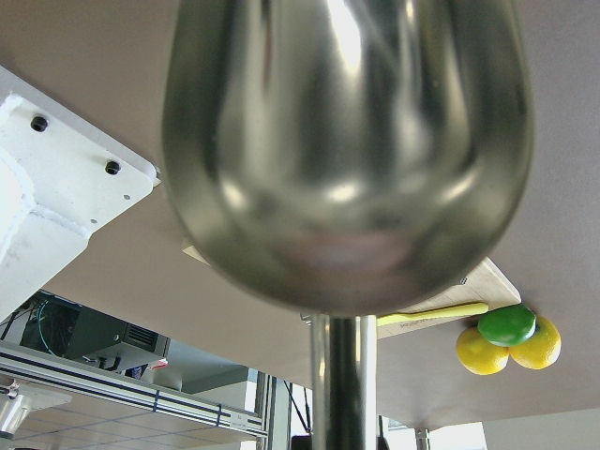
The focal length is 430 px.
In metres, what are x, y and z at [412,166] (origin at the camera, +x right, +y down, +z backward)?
(0.028, -0.014, -0.108)

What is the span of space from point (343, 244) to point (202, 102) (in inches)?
2.02

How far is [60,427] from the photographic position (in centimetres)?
147.6

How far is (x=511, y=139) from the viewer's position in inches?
7.44

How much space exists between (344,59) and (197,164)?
1.80 inches

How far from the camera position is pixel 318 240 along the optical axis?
0.101 metres

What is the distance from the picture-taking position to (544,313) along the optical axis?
0.582m

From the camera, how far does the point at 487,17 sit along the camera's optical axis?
0.503 feet

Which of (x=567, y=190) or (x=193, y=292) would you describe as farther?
(x=193, y=292)

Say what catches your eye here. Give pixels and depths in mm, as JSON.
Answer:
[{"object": "scoop", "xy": [347, 151], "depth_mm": 103}]

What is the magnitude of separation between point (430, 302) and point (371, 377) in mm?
451

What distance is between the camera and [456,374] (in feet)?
2.621

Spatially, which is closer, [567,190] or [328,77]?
[328,77]

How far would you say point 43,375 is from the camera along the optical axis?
3.403 feet

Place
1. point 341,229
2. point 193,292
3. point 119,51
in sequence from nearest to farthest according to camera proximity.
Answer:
point 341,229
point 119,51
point 193,292

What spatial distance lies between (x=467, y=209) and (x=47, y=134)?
0.318 meters

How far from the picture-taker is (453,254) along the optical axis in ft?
0.380

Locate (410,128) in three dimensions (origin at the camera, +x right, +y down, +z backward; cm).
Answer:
(2.8, -2.4, -11.1)
